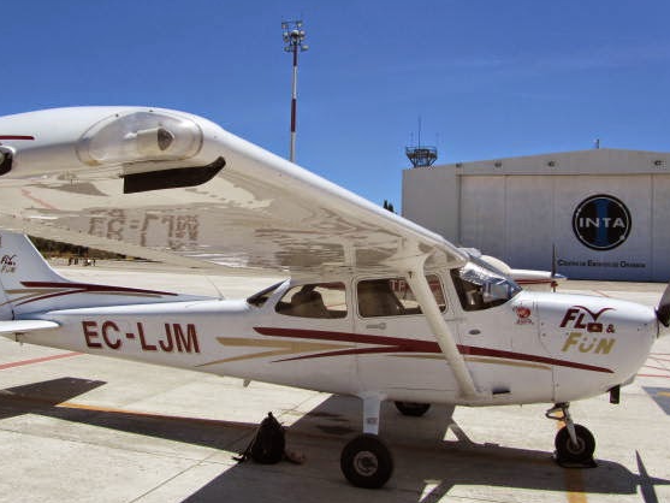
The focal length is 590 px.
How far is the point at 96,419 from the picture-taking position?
6.79 m

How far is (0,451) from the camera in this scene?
18.3 ft

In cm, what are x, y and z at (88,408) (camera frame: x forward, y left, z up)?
(725, 302, -192)

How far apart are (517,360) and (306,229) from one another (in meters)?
2.61

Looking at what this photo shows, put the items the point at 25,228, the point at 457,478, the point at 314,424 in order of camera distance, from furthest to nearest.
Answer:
the point at 314,424 > the point at 457,478 > the point at 25,228

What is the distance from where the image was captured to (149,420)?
6.85 meters

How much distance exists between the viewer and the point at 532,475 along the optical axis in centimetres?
534

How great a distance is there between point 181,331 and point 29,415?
2221mm

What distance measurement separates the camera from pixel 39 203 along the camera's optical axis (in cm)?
291

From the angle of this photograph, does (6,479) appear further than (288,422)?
No

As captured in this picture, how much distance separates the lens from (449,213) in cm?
4888

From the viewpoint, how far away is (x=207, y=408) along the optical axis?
7.41 meters

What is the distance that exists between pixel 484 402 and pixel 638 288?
118ft

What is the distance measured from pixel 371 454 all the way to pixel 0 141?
3773mm

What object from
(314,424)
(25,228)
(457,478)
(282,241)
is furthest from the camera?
(314,424)

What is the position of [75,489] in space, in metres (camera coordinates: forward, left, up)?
(4.78, 2.09, -1.91)

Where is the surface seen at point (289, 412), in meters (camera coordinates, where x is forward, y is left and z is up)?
(7.29, 0.56, -1.96)

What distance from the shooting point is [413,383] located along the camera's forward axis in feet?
18.3

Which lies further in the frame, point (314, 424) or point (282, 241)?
point (314, 424)

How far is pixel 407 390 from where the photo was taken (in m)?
5.61

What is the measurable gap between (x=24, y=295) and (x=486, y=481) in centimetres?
594

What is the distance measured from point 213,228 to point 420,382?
277 centimetres
